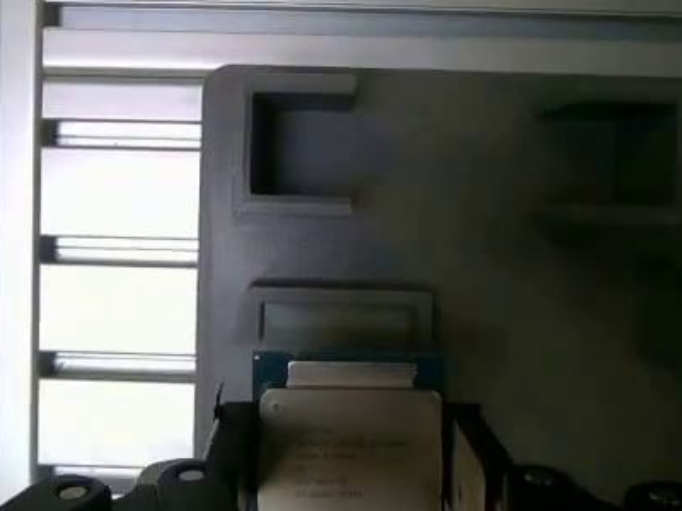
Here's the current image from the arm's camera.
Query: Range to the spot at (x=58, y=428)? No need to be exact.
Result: 0.23 m
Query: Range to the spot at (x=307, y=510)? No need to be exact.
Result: 0.16 m
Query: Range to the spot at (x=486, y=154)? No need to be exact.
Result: 0.22 m
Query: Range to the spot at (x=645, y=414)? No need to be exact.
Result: 0.23 m
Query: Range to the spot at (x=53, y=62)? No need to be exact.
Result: 0.22 m
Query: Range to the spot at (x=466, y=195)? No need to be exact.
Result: 0.22 m
